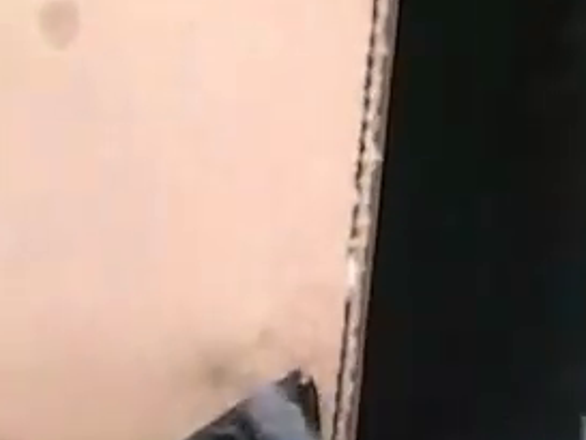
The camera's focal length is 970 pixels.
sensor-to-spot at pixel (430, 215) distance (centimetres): 15.2
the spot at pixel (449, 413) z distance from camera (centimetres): 15.2
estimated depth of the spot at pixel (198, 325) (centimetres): 15.4
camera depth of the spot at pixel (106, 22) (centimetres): 15.3
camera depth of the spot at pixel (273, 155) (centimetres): 15.2
